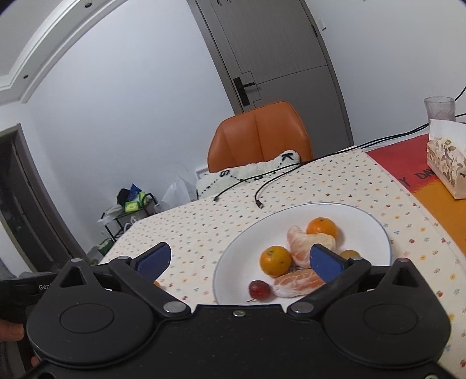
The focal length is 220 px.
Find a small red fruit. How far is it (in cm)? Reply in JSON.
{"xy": [259, 289], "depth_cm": 22.0}
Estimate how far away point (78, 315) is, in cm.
4.2
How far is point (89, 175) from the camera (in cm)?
195.6
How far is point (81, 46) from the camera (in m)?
1.363
